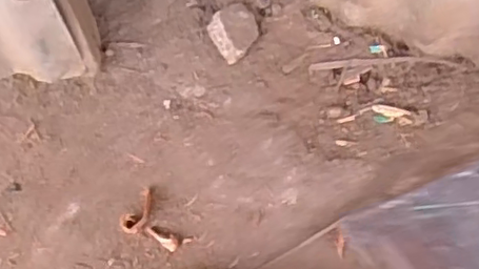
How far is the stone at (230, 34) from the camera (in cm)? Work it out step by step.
Opposite edges: (218, 10), (247, 54)
Physical size ~ 5.5 cm
Apparent size = sqrt((247 - 218)**2 + (54 - 10)**2) = 53 px
Focal length ~ 640 px
Depth = focal length * physical size / apparent size = 640 * 5.5 / 53 = 66.4 cm
